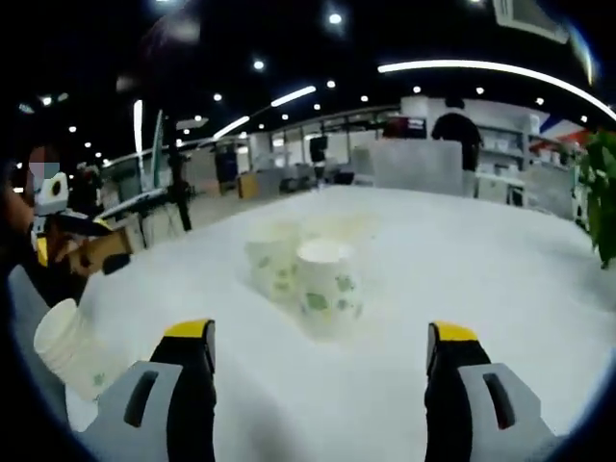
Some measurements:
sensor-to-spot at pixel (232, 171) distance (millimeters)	5447
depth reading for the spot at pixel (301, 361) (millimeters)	152
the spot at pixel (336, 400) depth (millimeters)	113
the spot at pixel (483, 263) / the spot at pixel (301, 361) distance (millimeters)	310
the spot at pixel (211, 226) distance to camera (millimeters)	591
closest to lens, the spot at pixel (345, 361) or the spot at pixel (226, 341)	spot at pixel (345, 361)
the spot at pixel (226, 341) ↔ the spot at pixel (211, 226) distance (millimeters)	504
